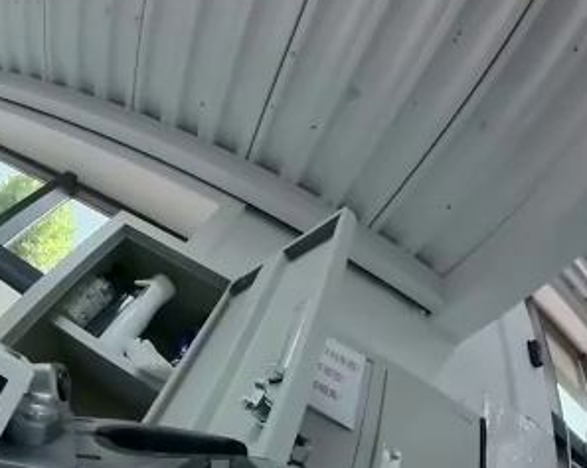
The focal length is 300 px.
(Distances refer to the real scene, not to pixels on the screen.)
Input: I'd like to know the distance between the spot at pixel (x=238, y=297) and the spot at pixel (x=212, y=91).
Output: The actual distance between the spot at pixel (x=238, y=297) and the spot at pixel (x=212, y=91) is close to 1.27 m.
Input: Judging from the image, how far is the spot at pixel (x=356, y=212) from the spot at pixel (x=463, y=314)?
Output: The direct distance between the spot at pixel (x=356, y=212) and the spot at pixel (x=463, y=314) works out to 0.73 m.
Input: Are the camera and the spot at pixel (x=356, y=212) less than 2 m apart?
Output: Yes.
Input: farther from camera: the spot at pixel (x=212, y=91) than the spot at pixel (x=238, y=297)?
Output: Yes.
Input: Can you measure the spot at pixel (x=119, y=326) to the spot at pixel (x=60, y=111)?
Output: The straight-line distance between the spot at pixel (x=119, y=326) and the spot at pixel (x=60, y=111) is 1.66 m.
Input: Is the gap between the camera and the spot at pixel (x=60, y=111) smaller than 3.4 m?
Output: Yes.
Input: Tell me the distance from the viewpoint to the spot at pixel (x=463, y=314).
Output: Along the camera's viewing axis, the spot at pixel (x=463, y=314) is 1.39 m out.
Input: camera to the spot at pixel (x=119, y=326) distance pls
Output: The z-distance from the camera to the spot at pixel (x=119, y=326) is 0.44 m.
